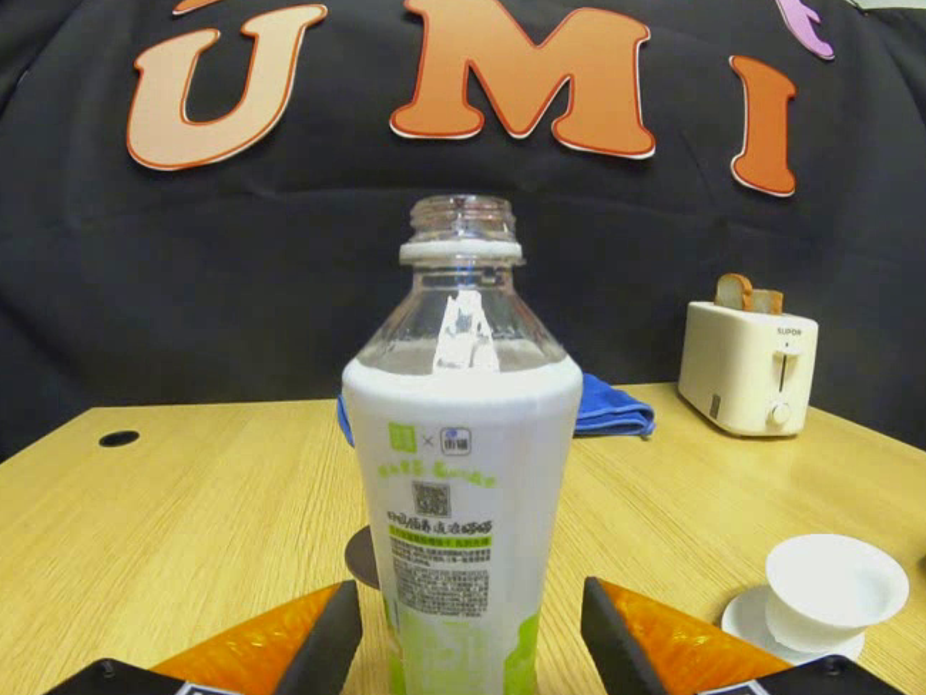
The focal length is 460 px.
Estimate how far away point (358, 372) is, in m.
0.103
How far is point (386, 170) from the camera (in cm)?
53.9
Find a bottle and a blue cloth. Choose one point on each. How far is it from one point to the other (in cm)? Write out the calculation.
Bottle: pixel (459, 380), depth ≈ 9.4 cm
Blue cloth: pixel (611, 416), depth ≈ 52.4 cm
Gap across the image ≈ 17.5 cm
Depth gap = 52.4 − 9.4 = 43.0 cm
Distance = √(gap across the image² + depth gap²) = √(17.5² + 43.0²) = 46.4 cm
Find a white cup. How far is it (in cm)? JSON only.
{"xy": [814, 618], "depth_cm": 13.3}
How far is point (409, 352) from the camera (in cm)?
10.0
